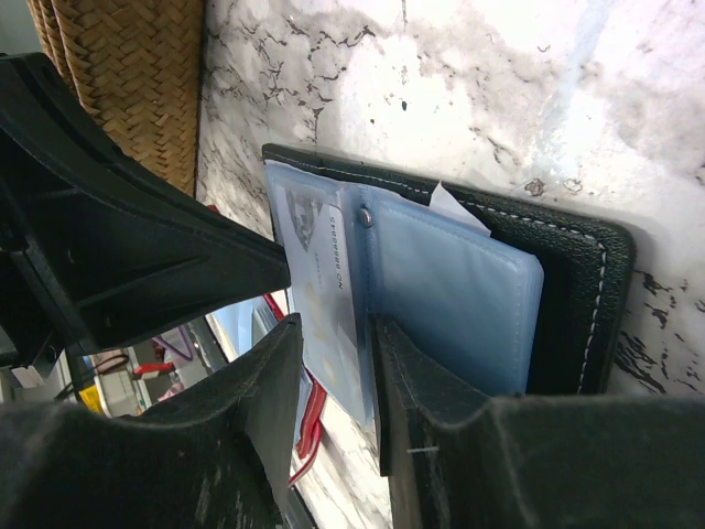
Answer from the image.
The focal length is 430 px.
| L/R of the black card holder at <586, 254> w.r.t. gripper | right |
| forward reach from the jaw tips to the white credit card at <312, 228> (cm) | 2.5 |
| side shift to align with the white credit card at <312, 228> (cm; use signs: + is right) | -0.9 |
